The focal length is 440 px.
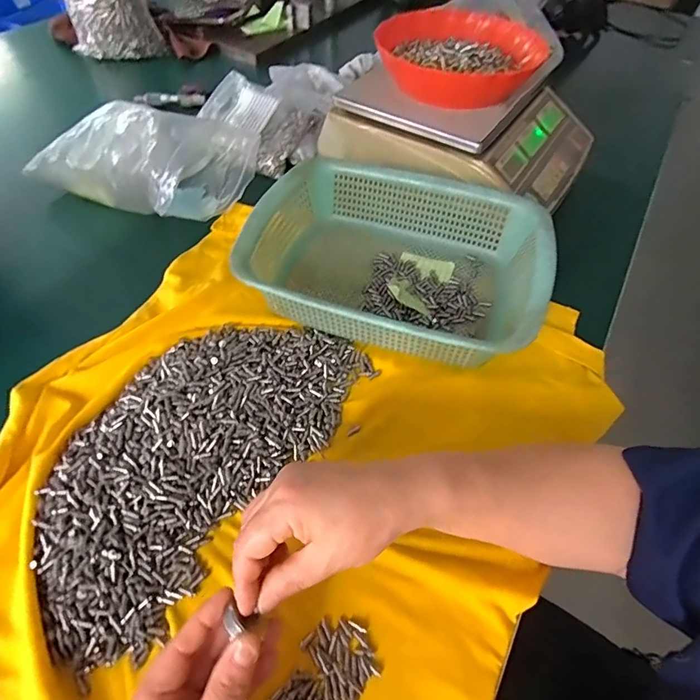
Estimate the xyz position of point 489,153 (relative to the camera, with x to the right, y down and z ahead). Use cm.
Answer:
(16.9, -23.9, 53.0)

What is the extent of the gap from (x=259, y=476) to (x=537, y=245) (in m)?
0.349

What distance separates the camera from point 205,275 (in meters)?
0.499

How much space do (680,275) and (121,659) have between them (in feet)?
6.080

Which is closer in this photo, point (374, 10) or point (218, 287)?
point (218, 287)

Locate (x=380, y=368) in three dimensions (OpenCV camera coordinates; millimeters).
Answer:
(30, 18, 435)

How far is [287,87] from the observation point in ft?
2.376

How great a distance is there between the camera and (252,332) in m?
0.446

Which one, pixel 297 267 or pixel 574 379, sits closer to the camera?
pixel 574 379

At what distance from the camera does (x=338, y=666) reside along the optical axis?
290mm

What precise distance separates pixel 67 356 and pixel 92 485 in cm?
14.2

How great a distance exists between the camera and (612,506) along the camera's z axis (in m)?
0.287

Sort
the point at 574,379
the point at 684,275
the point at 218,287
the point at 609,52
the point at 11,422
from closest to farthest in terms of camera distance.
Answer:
the point at 11,422, the point at 574,379, the point at 218,287, the point at 609,52, the point at 684,275

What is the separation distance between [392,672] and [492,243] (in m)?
0.430

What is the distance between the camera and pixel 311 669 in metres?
0.290

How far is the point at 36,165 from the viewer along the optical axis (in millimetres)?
564

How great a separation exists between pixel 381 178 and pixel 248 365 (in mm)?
273

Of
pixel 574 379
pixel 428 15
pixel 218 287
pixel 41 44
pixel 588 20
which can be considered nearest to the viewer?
pixel 574 379

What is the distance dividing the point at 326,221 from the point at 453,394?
0.924ft

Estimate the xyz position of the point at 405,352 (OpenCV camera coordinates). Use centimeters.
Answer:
(5.5, 0.2, 43.0)

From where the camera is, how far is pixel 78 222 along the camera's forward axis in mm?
603

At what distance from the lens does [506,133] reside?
1.813ft

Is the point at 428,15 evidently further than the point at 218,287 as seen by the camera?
Yes
